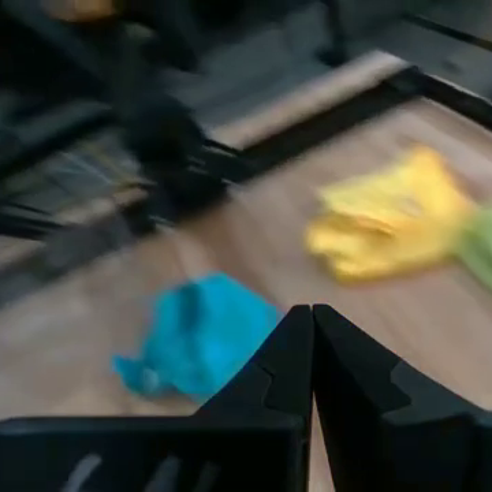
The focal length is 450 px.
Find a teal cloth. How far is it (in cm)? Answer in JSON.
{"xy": [215, 320], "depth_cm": 38.4}
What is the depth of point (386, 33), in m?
2.97
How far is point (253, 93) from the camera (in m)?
2.83
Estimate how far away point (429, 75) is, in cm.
65.0
